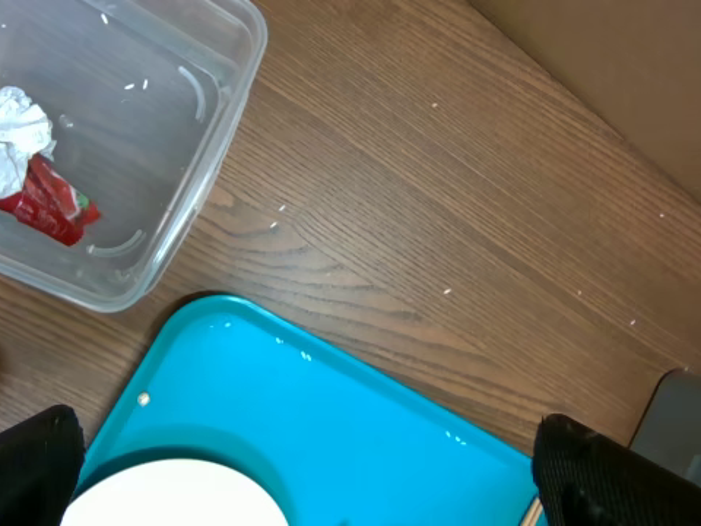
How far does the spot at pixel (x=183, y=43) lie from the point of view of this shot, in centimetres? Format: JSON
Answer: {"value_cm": 33.0}
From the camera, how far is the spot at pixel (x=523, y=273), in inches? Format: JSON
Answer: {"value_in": 17.7}
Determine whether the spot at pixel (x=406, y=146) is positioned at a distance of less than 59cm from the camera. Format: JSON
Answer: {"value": true}
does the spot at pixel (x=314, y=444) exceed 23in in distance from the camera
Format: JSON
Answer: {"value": false}
